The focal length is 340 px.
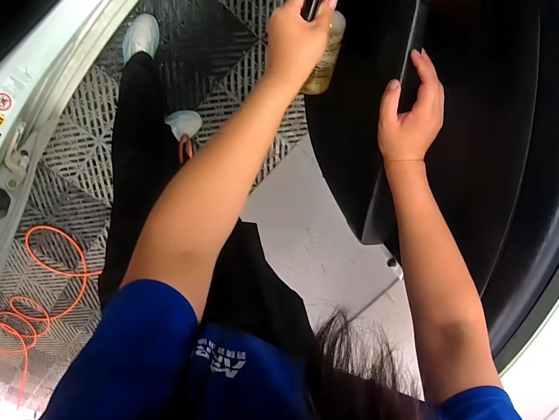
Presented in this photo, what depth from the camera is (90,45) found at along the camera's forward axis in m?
0.599

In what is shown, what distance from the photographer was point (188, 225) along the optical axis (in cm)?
30.7

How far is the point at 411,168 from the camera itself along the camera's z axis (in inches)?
15.68

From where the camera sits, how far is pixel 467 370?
0.872 ft

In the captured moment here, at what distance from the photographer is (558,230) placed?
0.284m

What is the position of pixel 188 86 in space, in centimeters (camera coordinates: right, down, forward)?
(-30.7, -40.2, 102.9)

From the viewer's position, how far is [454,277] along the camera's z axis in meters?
0.334

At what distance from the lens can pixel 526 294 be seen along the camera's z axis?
34.4 centimetres

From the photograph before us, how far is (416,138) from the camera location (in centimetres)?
38.0

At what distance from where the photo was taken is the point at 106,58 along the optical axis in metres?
0.886

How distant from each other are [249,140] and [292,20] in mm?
146

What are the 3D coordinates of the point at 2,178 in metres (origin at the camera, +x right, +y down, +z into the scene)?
(-0.492, -0.034, 0.443)

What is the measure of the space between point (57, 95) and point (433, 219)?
0.813m

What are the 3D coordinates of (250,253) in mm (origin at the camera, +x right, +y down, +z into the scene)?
(-53, 81, 624)

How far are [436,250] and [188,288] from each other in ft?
0.880
